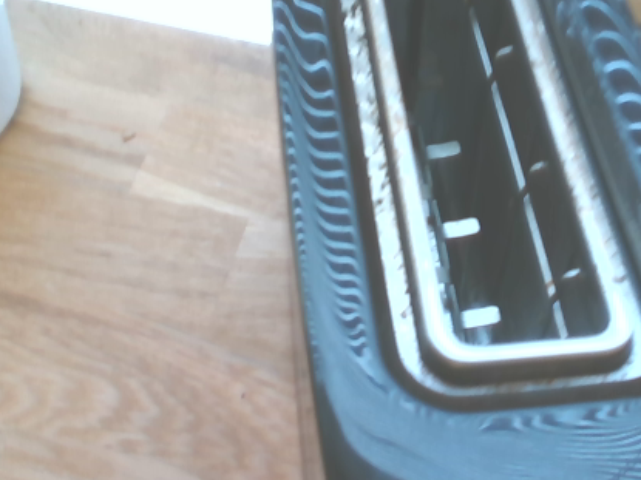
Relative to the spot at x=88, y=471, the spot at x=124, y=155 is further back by 7 centimeters.
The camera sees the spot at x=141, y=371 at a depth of 35 centimeters.
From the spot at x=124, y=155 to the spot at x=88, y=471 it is 14 centimeters.
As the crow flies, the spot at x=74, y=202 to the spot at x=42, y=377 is 8 centimeters.
